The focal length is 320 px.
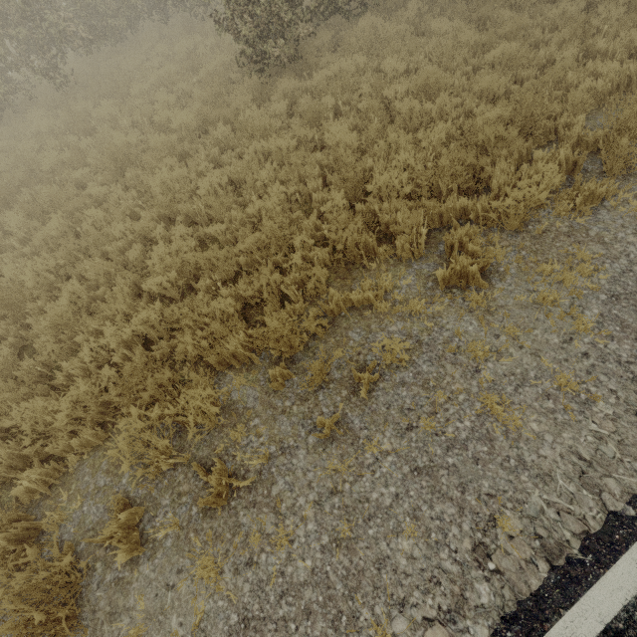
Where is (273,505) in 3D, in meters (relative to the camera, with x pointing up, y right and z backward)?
(-1.88, -0.46, -3.21)

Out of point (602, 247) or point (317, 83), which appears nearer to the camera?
point (602, 247)

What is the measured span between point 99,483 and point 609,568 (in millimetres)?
4947

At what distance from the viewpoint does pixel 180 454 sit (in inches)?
137

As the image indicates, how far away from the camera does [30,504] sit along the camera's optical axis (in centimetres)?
385

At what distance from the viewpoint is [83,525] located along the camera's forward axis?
3506mm

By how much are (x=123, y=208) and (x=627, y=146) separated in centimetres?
848

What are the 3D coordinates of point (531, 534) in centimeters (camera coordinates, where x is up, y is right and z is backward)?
(-181, 178, -266)

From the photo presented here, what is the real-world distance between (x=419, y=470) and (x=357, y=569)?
1015 millimetres

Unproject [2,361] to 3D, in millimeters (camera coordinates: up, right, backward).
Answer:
(-683, -4984, -5023)

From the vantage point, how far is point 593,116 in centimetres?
548

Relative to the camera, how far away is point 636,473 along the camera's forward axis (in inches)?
107

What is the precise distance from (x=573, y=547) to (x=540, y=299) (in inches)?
95.5

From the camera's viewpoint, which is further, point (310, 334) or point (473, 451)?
point (310, 334)

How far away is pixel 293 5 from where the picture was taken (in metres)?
8.53

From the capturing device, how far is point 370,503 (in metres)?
3.04

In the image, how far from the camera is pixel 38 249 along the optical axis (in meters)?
6.78

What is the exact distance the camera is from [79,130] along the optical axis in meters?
10.1

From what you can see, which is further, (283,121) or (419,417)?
(283,121)

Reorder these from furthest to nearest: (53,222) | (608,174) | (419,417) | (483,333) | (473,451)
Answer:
(53,222) > (608,174) > (483,333) > (419,417) > (473,451)

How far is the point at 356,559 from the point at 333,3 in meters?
12.5

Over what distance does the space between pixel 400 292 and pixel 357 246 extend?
3.59 feet

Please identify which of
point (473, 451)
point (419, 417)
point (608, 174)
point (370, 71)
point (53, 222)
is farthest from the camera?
point (370, 71)
